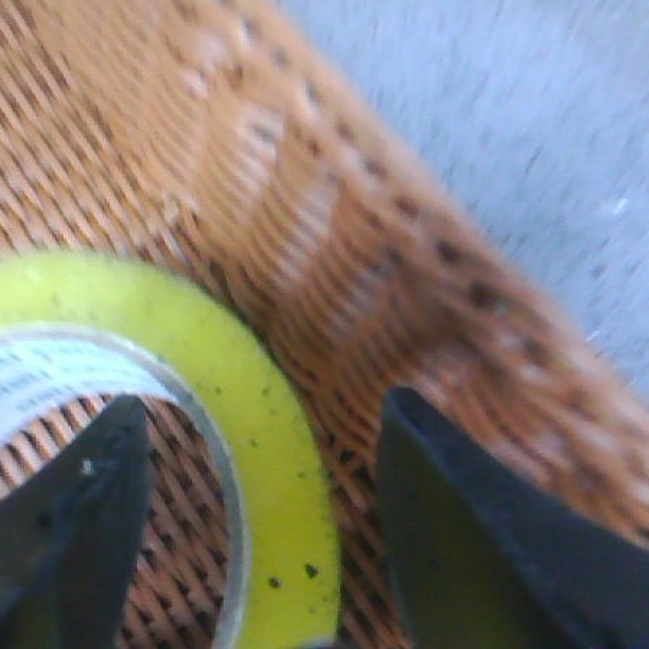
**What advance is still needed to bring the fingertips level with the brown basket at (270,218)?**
Looks like 2.5 in.

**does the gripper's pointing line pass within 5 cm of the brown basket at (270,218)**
yes

